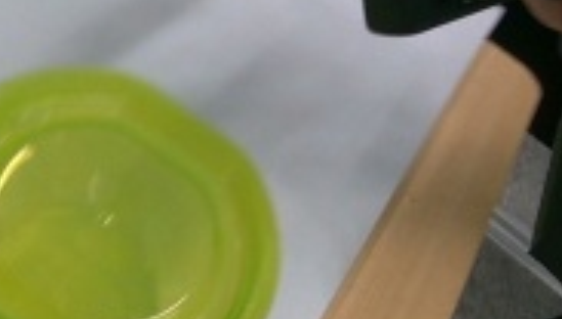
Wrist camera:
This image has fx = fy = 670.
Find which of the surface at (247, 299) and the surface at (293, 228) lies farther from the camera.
surface at (293, 228)
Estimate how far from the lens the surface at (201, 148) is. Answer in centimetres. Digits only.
21.3
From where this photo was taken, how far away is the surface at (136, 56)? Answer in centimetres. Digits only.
31.2
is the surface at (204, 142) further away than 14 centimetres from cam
yes
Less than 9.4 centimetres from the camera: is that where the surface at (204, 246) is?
no
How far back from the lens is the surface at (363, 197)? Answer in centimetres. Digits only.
32.7
